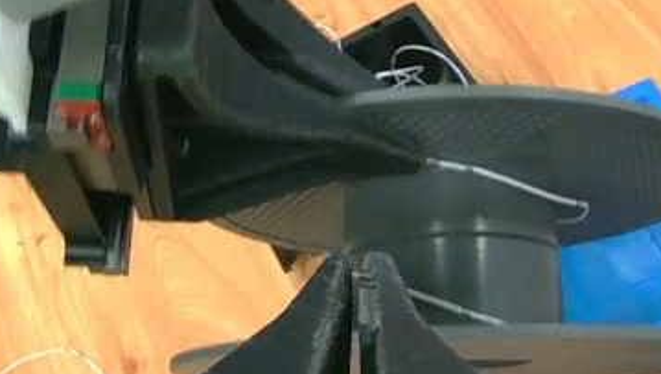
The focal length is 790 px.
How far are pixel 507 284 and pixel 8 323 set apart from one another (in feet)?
1.510

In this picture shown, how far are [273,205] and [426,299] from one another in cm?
6.4

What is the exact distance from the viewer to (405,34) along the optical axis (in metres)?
0.591

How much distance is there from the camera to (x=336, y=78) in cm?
21.5

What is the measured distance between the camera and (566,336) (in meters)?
0.223

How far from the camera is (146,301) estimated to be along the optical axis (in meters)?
0.598

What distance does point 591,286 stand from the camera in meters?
0.555

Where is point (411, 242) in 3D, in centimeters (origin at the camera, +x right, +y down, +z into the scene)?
(2.7, 1.8, 26.1)

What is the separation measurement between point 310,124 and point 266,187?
0.125 feet

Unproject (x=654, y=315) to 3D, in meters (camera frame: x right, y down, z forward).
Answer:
(0.228, 0.090, 0.540)

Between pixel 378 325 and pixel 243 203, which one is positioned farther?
pixel 243 203

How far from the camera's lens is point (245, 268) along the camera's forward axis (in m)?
0.599

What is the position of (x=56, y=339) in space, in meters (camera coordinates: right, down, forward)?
(-0.197, 0.111, 0.593)

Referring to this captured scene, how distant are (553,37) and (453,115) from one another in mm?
468

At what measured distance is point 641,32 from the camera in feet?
2.120

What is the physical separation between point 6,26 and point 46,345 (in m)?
0.511

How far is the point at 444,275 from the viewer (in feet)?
0.839

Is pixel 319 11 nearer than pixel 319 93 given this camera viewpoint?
No

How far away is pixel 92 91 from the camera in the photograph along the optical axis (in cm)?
14.5

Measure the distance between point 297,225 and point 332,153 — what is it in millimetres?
76

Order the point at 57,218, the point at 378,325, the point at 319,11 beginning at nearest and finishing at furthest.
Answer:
the point at 378,325 → the point at 57,218 → the point at 319,11

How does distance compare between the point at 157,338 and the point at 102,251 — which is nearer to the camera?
the point at 102,251

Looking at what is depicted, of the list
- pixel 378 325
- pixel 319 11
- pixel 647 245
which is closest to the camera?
pixel 378 325
